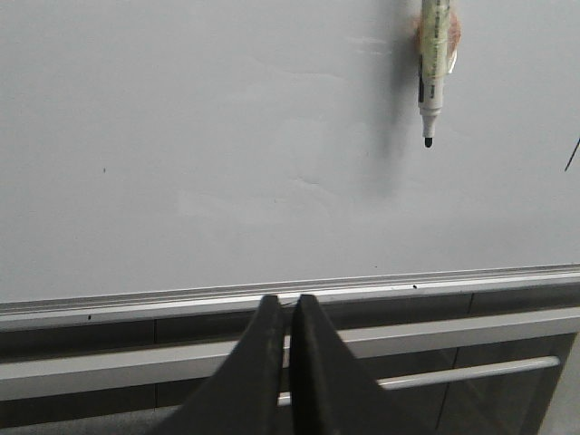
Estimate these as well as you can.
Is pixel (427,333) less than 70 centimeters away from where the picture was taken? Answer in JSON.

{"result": true}

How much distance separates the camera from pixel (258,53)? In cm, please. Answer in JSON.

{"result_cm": 25.7}

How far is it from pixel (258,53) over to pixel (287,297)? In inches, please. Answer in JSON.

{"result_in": 6.5}

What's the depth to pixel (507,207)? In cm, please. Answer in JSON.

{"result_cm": 34.8}

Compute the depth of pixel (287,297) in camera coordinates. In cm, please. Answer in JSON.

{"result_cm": 31.8}

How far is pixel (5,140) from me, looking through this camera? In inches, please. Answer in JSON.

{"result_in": 9.5}

